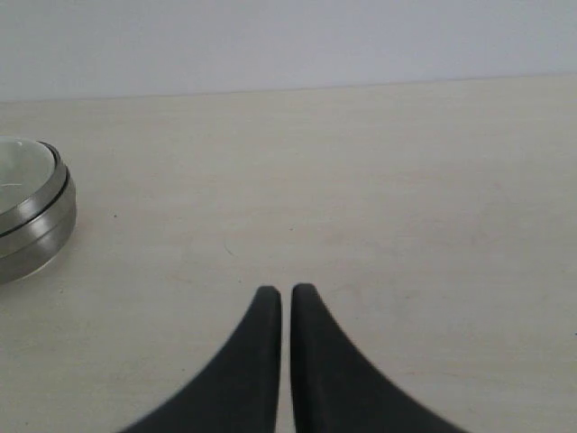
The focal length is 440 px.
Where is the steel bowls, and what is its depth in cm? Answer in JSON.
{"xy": [36, 230], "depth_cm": 35.8}
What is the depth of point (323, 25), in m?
0.601
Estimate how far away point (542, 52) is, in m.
0.602
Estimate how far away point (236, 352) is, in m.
0.082
